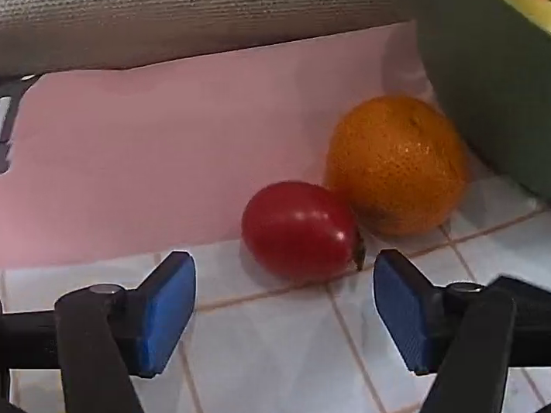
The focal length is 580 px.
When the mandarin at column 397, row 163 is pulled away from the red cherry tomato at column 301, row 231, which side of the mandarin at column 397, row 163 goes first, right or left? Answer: right
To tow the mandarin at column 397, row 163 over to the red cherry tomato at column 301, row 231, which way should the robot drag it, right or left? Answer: left
